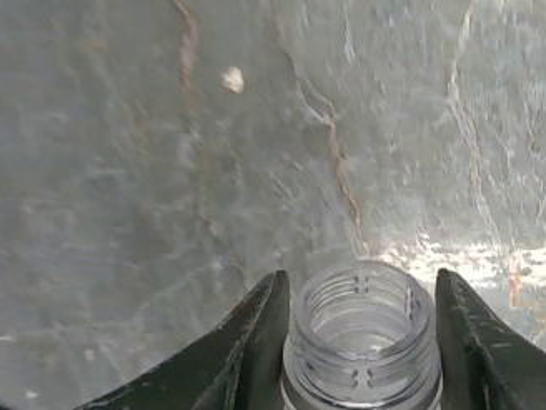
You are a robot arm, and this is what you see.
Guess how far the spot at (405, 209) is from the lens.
9 inches
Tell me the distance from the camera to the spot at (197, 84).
9 inches
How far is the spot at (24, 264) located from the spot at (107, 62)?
3 inches
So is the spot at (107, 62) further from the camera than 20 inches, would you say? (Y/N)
N
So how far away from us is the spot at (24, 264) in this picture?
10 inches
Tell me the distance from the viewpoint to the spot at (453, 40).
9 inches
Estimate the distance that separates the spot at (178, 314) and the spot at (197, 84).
3 inches
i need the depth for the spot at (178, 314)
10 inches
